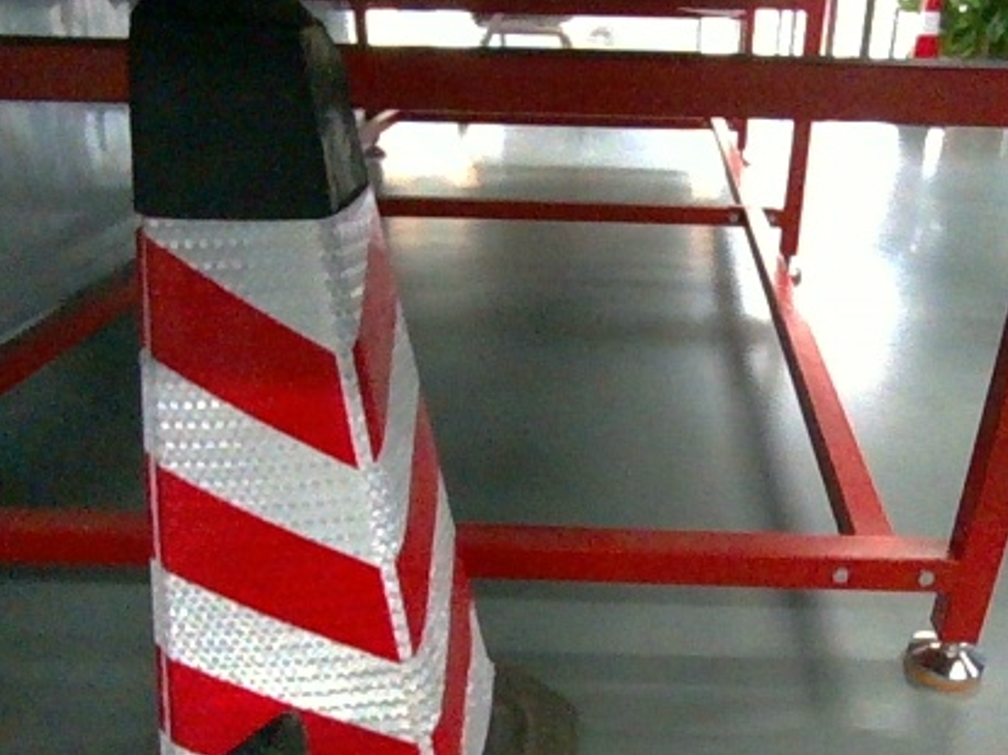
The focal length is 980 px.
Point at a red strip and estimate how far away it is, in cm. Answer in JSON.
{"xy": [210, 337], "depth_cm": 52.1}
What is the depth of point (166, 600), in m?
0.579
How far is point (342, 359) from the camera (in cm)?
53.1
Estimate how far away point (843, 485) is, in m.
1.026
